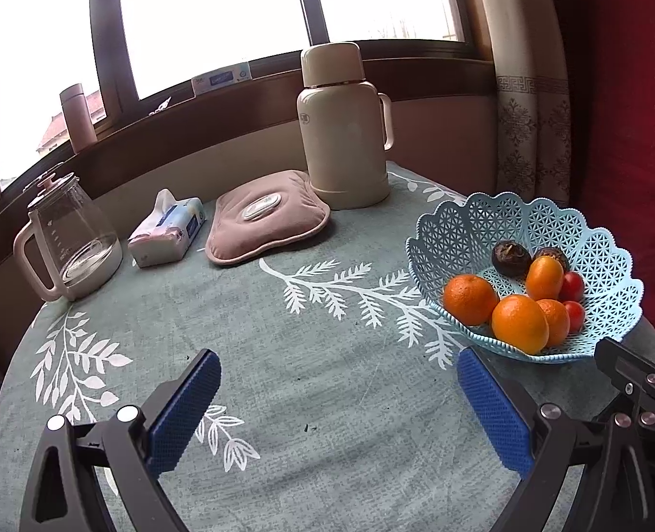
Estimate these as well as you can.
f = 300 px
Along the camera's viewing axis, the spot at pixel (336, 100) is 0.351 m out.
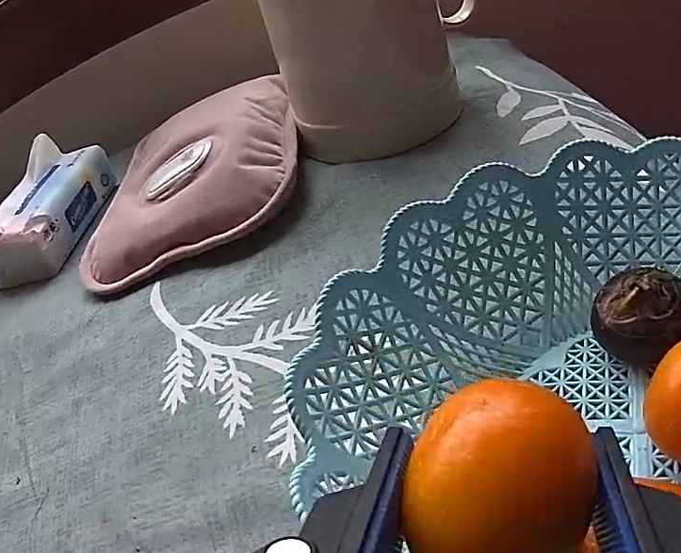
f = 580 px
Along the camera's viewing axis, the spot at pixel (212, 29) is 0.582 m out.
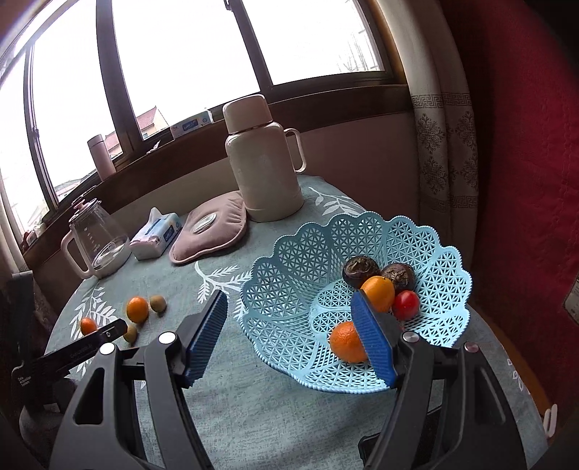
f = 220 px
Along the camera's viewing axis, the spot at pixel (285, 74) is 0.643 m out.
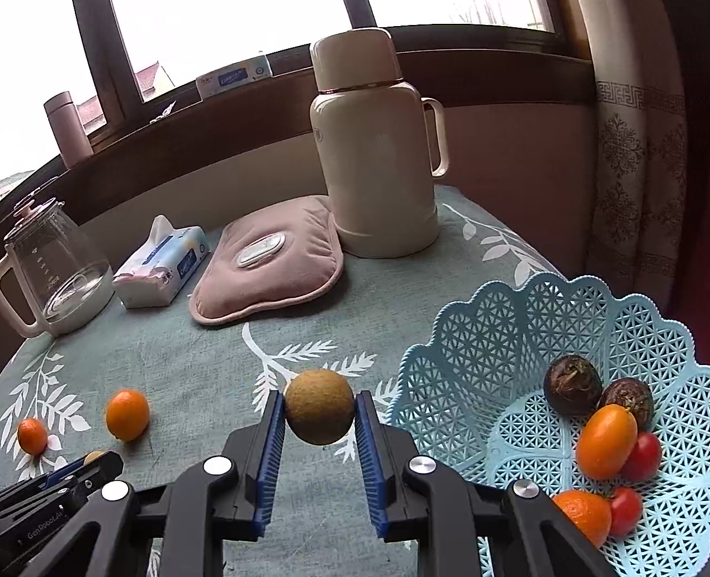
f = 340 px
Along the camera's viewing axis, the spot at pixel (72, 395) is 0.266 m out.
